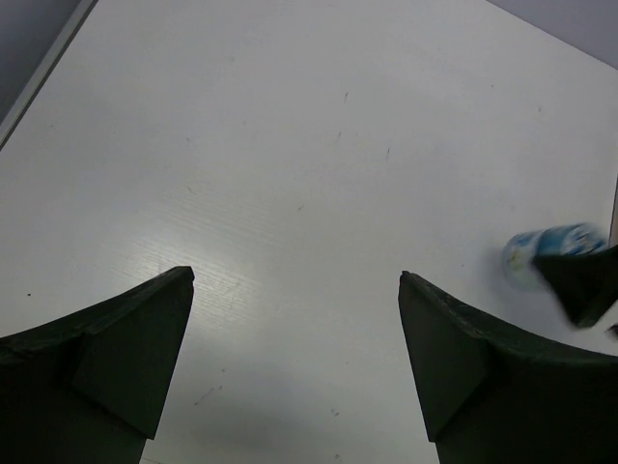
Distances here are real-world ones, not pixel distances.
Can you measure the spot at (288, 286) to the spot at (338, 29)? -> About 334 mm.
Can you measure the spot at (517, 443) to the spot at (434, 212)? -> About 407 mm.
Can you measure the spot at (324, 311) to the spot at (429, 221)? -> About 167 mm.
